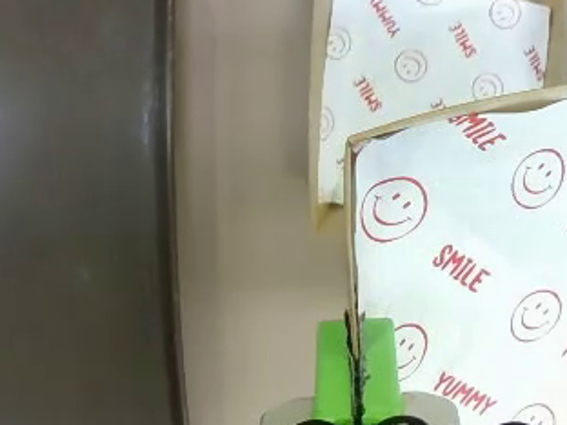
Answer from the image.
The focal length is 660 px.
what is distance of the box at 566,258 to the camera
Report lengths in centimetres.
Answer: 17.2 centimetres
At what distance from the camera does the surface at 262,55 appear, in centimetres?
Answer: 35.7 centimetres
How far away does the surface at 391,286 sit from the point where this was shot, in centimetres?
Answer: 15.9 centimetres
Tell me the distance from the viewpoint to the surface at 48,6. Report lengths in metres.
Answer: 0.360 metres
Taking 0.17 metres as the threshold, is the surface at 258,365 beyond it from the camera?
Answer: Yes
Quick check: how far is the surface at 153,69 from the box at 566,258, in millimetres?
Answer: 262 millimetres
